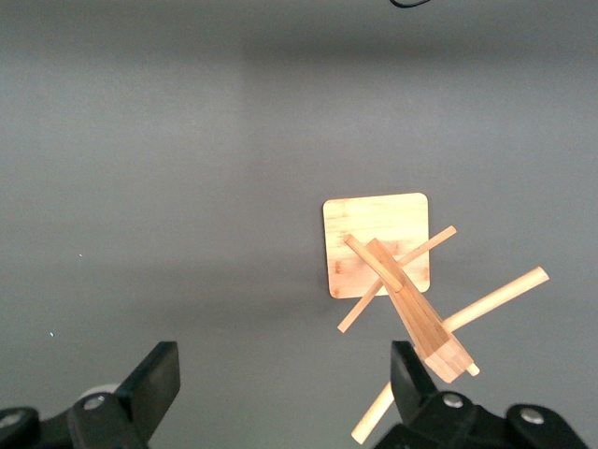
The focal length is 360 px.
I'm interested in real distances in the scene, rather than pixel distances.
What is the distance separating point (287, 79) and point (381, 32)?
0.156 m

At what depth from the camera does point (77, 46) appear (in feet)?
1.795

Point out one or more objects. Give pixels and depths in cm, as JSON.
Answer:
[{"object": "rack", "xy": [378, 246], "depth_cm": 54.5}]

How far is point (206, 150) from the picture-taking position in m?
0.567

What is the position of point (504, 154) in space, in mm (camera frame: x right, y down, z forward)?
(314, -110, 557)

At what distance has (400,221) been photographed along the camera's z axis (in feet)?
1.855

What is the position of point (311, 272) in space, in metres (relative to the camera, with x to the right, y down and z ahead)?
(0.016, 0.077, 0.594)

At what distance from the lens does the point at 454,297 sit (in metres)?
0.596

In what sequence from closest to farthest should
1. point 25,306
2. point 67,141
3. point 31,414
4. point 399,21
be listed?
point 31,414 → point 399,21 → point 67,141 → point 25,306

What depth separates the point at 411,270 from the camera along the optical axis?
0.582 metres

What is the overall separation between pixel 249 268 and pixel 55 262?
329 mm

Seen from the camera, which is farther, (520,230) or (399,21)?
(520,230)

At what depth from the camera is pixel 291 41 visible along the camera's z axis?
0.539 m

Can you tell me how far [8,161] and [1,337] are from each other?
30.7 cm

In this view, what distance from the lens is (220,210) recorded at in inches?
22.90

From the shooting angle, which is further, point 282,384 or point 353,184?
point 282,384

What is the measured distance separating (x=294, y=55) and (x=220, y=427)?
64.2cm

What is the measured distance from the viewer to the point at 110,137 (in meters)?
0.567
